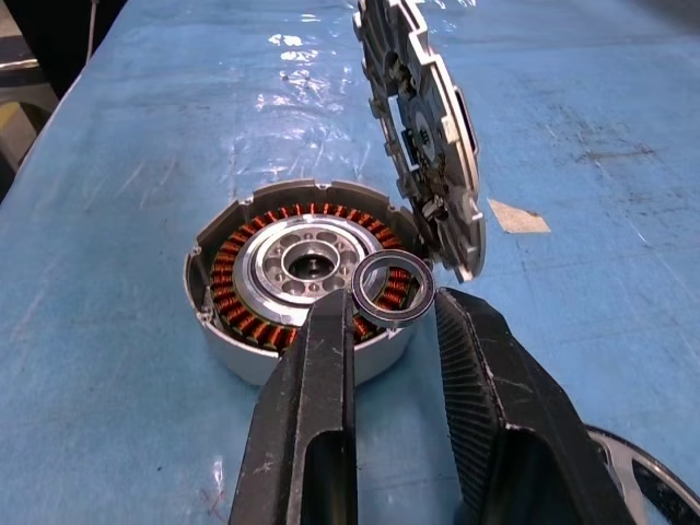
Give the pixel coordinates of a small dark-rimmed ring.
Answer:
[394, 289]

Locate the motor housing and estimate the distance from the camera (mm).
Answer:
[295, 273], 170 mm

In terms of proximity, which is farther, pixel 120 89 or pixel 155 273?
pixel 120 89

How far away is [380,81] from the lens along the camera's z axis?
0.481ft

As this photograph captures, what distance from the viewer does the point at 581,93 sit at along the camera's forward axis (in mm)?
333

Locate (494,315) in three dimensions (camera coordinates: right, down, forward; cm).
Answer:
(2.8, 1.0, 8.1)

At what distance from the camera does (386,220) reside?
18.7 centimetres

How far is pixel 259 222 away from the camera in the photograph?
184 mm

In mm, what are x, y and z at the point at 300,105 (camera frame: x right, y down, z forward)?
(-32, -116, 316)

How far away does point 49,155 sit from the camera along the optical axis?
270mm

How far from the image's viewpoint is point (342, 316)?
0.083 metres

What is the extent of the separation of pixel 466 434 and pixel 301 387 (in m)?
0.030

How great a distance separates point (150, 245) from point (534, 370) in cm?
19.5

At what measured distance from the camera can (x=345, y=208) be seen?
0.631ft

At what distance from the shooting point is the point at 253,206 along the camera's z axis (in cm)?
18.7

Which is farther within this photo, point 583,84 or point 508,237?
point 583,84

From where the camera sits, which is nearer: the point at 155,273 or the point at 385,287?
the point at 385,287

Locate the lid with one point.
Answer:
(421,130)

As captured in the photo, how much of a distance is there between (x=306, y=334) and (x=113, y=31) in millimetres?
476

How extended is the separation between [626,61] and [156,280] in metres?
0.420
